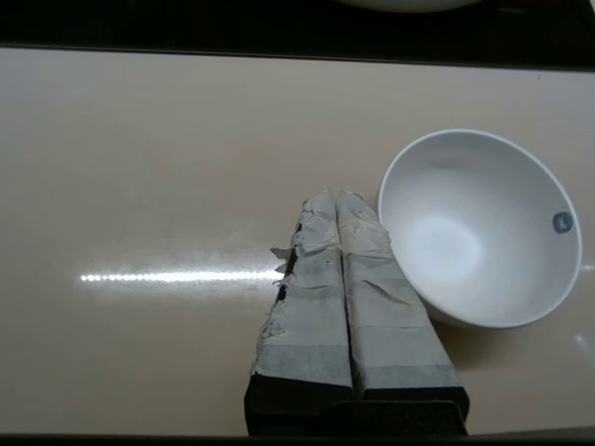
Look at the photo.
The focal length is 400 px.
Query: Need to know if the dish at pixel <480, 229> is further from the camera than point <206, 395>.
Result: Yes
Query: What is the depth value of point <552, 83>?
Result: ~364 mm
Query: What depth does the camera see point <505, 128> at?
Result: ~334 mm
Query: How much is the distance from the dish at pixel <480, 229> to point <320, 77>?
Result: ~169 mm
Query: Need to know the nearer one: point <320, 77> or point <512, 161>.
Result: Point <512, 161>
Query: Tell me how far into the scene point <108, 202> sits, measured from the camera.
Result: ~257 mm
